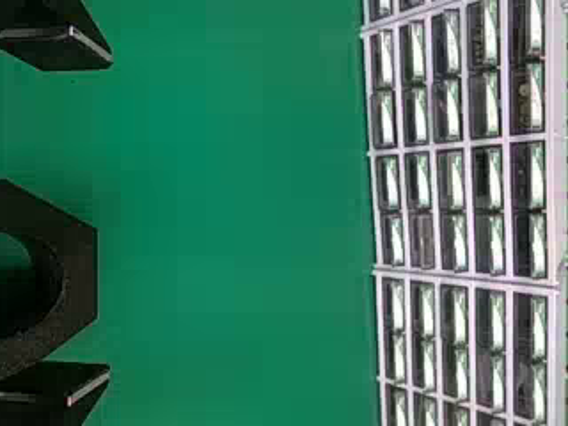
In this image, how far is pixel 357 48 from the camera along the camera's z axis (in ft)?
1.694

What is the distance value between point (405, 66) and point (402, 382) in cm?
42.8

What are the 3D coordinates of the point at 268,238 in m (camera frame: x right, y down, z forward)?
(-0.015, 0.027, 0.406)

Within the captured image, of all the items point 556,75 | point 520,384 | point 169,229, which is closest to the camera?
point 169,229

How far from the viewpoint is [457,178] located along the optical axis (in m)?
0.454

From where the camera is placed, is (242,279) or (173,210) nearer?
(173,210)

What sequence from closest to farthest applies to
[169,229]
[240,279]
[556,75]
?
[169,229]
[240,279]
[556,75]

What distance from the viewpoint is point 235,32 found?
1.215 feet

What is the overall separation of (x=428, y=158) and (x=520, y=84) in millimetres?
127

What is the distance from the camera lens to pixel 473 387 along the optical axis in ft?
1.516

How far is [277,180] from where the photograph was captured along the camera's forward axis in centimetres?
41.3

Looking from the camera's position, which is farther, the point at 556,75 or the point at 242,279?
the point at 556,75

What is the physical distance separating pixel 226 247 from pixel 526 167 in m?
0.334

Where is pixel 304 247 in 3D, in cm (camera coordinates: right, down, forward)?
(2.4, 4.0, 44.5)

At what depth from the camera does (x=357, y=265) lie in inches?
20.50

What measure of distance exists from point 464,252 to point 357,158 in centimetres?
18.2

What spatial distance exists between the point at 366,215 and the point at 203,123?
0.914 ft

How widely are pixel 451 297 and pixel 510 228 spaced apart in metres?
0.112

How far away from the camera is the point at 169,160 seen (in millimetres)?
321

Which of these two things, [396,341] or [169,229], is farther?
[396,341]

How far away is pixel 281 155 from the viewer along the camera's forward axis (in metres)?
0.417

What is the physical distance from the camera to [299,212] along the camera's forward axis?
43.8cm

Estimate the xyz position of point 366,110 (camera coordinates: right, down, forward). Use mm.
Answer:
(115, -142, 530)
